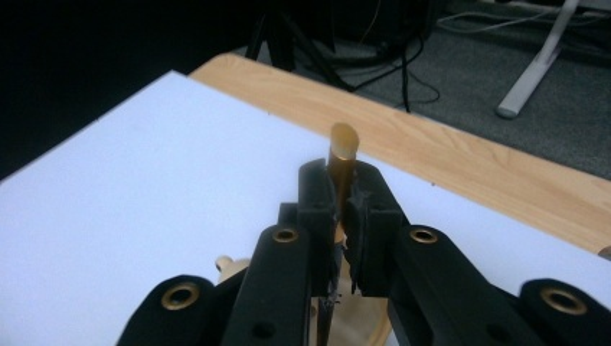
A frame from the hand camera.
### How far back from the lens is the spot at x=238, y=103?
Estimated at 39.5 cm.

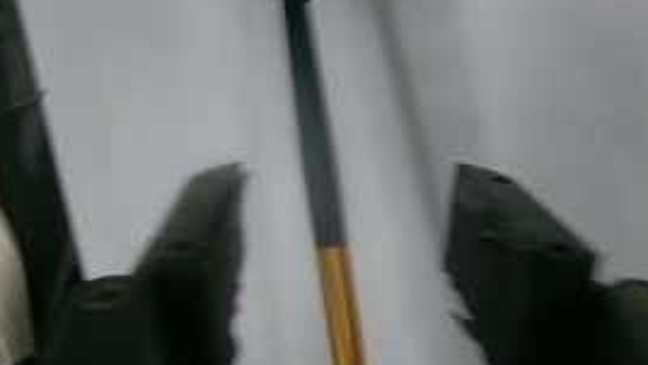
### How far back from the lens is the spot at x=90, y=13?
Estimated at 20.9 cm.

